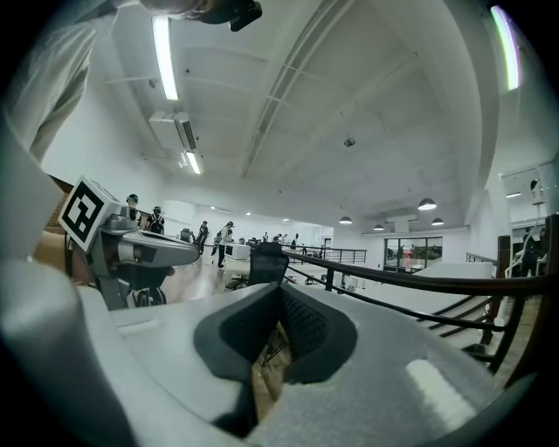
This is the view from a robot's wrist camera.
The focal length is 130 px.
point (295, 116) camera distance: 222.9 cm
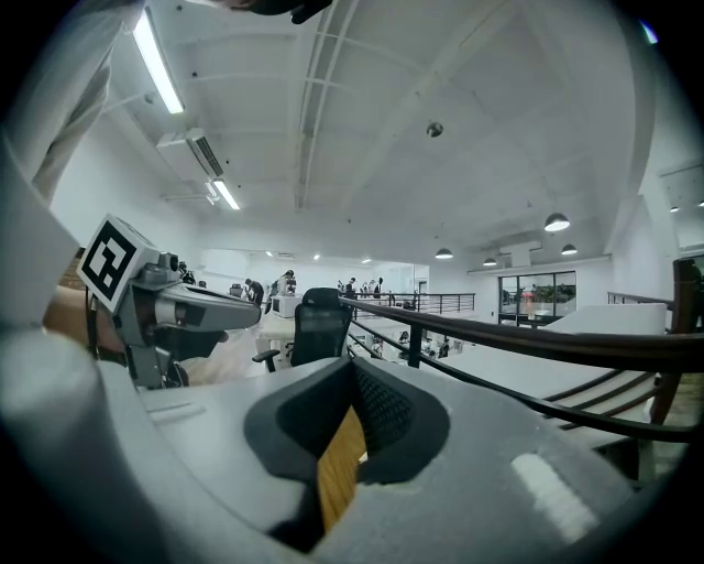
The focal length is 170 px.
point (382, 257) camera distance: 468.0 cm
